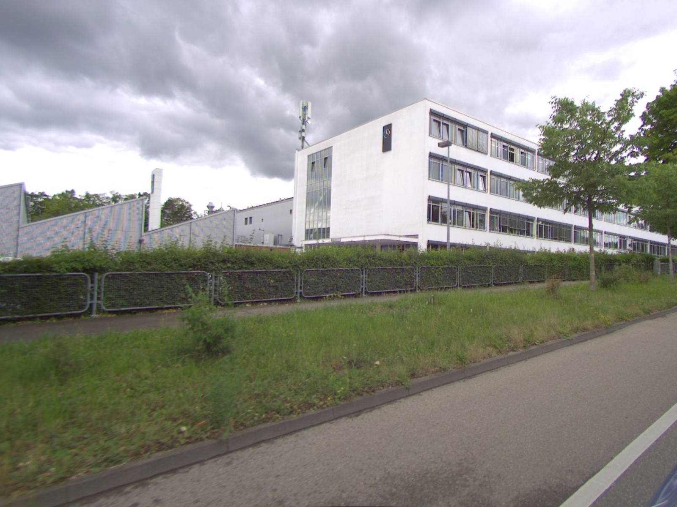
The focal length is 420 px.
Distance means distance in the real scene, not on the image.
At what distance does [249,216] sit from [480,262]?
51.7 m

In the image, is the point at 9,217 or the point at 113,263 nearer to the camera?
the point at 113,263

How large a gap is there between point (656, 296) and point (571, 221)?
1711 inches

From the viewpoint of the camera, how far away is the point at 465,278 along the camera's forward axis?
672 inches

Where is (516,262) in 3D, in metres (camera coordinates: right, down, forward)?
(8.39, 0.40, 19.31)

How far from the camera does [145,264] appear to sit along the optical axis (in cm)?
979

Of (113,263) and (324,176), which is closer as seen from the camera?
(113,263)

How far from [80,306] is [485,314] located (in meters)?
8.33

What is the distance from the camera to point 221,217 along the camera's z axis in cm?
4521

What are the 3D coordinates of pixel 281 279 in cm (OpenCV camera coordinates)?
(-157, 69, 1180)

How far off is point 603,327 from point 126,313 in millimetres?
9831

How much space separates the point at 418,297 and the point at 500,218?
1423 inches

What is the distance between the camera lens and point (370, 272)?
45.0ft

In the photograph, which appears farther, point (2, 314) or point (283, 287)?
point (283, 287)

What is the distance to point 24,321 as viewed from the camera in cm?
836

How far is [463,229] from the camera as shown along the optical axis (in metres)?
38.1

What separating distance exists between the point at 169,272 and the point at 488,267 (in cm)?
1305

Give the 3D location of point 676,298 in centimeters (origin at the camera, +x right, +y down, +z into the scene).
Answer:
(968, 125, 1154)

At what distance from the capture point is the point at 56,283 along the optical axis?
871 cm

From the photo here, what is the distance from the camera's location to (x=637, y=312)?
30.6 feet

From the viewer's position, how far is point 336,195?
46.0 meters

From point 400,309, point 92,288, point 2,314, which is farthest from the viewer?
point 92,288

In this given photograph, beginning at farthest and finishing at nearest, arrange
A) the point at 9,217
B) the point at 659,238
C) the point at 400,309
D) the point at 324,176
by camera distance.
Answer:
the point at 659,238 > the point at 324,176 > the point at 9,217 > the point at 400,309
